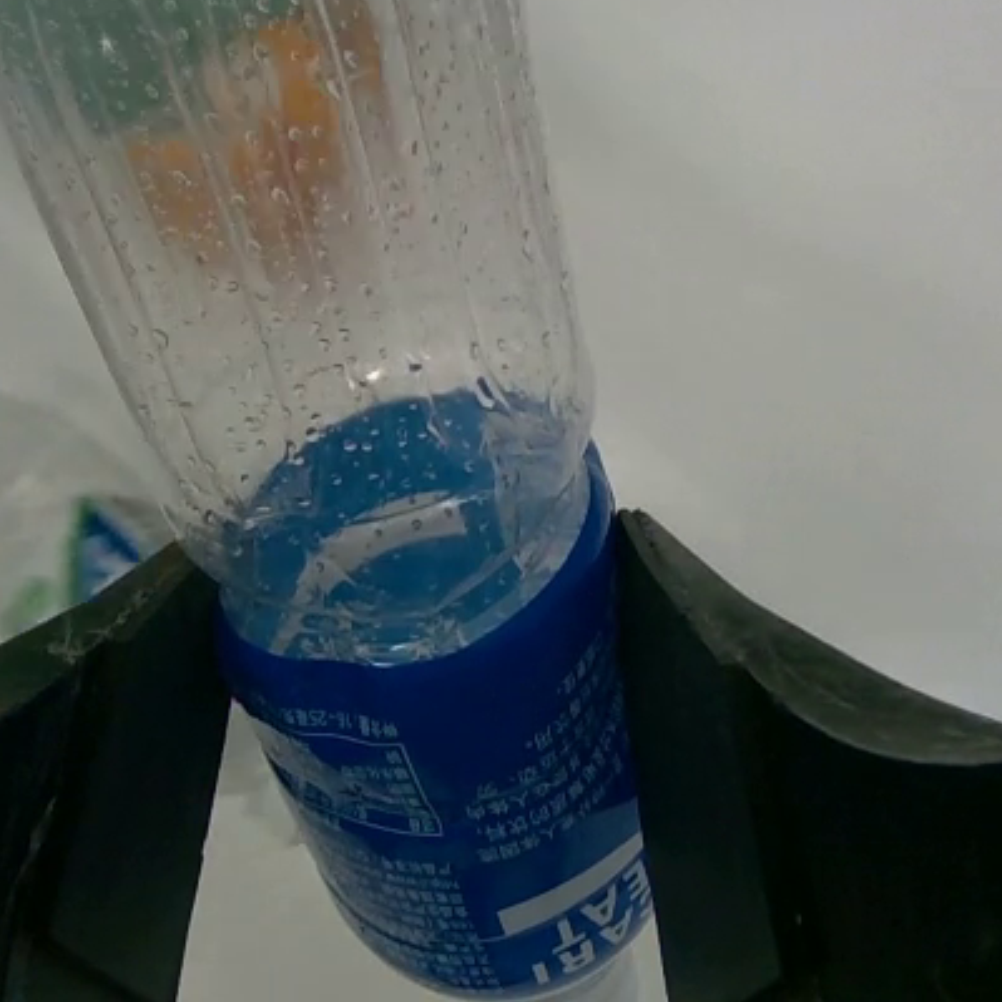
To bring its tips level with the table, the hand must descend 206 mm.
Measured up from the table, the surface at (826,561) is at 0 mm.
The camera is 349 mm above the table.
